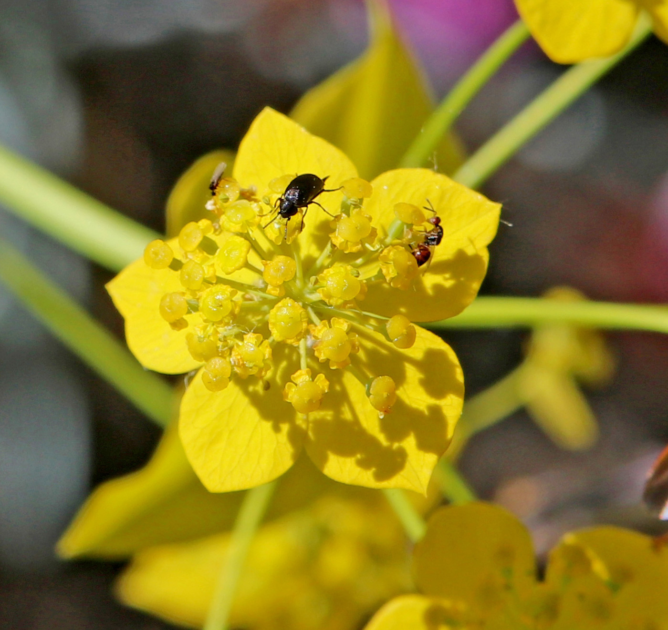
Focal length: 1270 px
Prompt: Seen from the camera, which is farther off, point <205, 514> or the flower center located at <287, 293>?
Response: point <205, 514>

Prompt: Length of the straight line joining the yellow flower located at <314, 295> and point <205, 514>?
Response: 2.7 centimeters

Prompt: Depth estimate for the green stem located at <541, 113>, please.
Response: 7.0 centimeters

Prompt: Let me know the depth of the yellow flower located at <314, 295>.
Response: 5.9 centimeters

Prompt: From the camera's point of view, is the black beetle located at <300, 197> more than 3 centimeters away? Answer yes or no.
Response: yes

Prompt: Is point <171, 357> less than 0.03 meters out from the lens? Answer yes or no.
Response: no

